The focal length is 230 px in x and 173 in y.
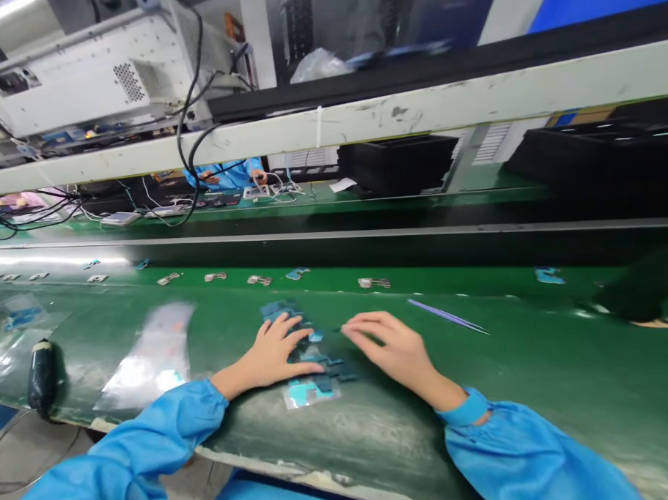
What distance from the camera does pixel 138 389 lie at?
1.047 ft

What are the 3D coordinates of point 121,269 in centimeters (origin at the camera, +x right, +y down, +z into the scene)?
(-74.8, 8.8, 64.6)

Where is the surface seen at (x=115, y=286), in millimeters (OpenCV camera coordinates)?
(-674, 154, 556)

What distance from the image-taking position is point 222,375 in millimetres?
337

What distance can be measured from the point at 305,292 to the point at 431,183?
2.693 feet

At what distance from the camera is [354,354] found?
446 millimetres

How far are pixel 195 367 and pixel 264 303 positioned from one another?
0.225 meters

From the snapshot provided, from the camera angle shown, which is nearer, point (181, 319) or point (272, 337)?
point (272, 337)

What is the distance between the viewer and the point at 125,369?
347 mm

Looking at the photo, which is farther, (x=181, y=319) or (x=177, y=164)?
(x=181, y=319)

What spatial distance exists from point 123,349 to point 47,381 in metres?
0.147

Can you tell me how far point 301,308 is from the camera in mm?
524

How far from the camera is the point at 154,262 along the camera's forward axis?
68.6cm

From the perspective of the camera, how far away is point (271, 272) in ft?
2.141

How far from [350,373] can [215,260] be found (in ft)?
1.866

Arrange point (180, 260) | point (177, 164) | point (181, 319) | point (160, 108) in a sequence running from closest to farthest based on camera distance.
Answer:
point (177, 164), point (160, 108), point (181, 319), point (180, 260)

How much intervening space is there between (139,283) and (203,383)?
0.494m

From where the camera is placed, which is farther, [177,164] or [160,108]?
[160,108]

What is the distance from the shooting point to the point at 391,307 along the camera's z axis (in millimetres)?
555

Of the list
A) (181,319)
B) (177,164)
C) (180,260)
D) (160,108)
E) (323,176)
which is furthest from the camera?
(323,176)

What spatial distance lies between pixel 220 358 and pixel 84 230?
61.96 inches

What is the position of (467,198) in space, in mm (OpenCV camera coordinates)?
(492, -270, 1191)

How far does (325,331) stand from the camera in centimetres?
48.1
